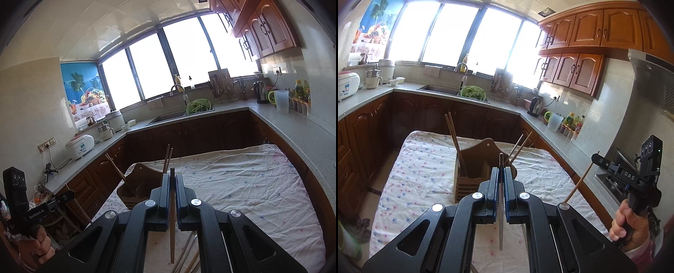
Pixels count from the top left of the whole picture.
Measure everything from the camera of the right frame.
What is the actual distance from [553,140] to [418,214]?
0.911 metres

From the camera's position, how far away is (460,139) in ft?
1.949

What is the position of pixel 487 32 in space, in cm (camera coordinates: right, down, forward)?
(-18.3, -158.2, 145.0)

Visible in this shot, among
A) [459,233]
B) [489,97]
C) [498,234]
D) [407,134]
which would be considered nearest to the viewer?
[459,233]

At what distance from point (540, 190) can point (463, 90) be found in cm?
134.7

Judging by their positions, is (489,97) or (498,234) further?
(489,97)

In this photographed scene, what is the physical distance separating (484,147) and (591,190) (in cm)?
59.2

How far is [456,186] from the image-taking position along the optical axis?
0.897ft

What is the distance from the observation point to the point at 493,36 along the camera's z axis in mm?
1515

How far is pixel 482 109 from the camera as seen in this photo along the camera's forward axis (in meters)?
1.280

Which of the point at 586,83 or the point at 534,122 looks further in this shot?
the point at 534,122

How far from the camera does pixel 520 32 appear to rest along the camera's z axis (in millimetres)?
1534

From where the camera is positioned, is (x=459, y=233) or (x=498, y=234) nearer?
(x=459, y=233)

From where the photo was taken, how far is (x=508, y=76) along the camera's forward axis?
154.5cm

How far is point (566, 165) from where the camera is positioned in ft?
2.349

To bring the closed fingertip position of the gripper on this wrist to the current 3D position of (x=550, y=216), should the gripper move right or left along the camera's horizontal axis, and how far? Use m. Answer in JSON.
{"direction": "right", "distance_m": 0.032}

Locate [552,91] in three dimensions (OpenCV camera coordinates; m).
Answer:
(0.782, -0.696, 1.729)

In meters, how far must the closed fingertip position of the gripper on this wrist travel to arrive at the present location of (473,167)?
0.211

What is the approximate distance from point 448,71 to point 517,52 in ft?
3.571

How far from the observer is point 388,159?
3.388ft

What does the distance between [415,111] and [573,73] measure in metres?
1.633

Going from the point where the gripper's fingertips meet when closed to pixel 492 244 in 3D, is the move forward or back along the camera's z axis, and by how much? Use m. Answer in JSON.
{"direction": "forward", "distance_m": 0.104}

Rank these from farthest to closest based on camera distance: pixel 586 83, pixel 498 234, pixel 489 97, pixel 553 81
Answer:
1. pixel 489 97
2. pixel 553 81
3. pixel 586 83
4. pixel 498 234

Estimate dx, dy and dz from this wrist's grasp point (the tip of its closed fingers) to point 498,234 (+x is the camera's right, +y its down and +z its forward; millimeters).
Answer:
(-2, 213, 134)

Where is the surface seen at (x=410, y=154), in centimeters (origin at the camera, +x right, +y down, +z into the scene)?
(-33.8, 6.1, 40.5)

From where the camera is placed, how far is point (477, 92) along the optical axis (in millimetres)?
1440

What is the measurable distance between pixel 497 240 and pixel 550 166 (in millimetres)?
507
